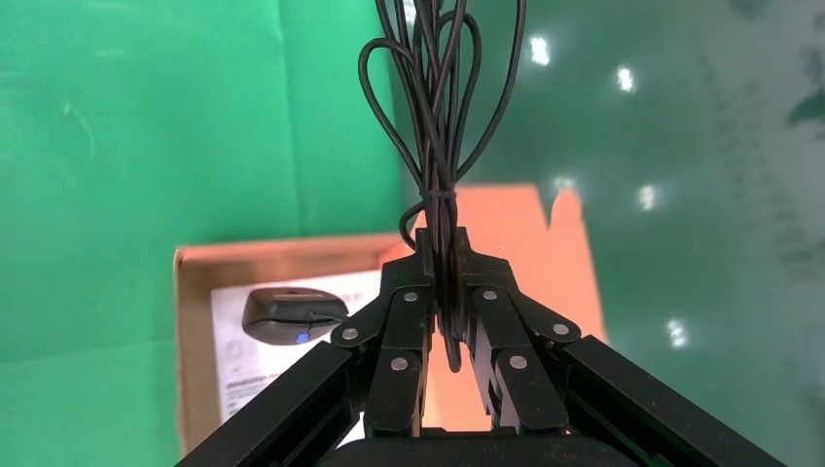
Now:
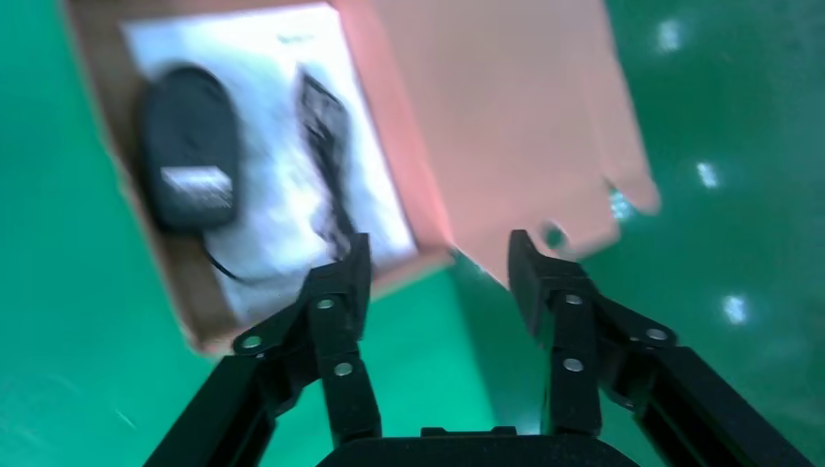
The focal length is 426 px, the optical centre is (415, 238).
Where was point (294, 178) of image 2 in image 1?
hidden
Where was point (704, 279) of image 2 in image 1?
out of view
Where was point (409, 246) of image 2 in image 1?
hidden
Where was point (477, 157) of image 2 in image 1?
hidden
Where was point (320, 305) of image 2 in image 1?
on the gripper
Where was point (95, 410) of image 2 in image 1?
out of view
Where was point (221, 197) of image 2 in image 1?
hidden
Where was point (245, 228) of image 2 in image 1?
hidden
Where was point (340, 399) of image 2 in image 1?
on the gripper
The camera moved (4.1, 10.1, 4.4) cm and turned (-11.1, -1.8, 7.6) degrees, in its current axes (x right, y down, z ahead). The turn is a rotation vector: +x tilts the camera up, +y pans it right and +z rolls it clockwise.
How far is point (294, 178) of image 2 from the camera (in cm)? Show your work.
Same point in image 1: hidden, so can't triangulate
Estimated depth ≈ 32.6 cm
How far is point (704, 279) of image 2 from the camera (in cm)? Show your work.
Same point in image 1: out of view, so can't triangulate
Estimated depth ≈ 51.4 cm
